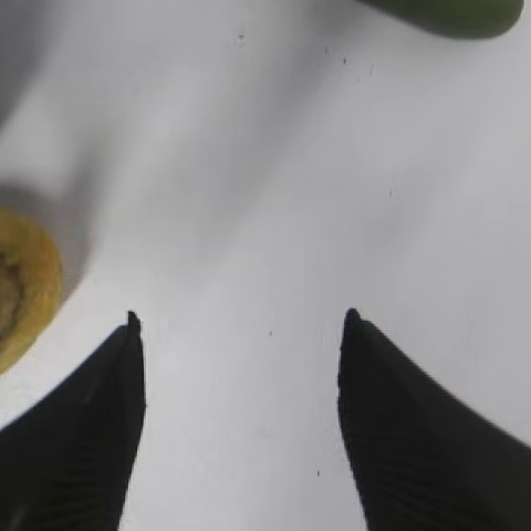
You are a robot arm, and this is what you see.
<question>Are my finger tips less than 10 inches off from the pear at (2, 293)? True or false?</question>
<answer>true</answer>
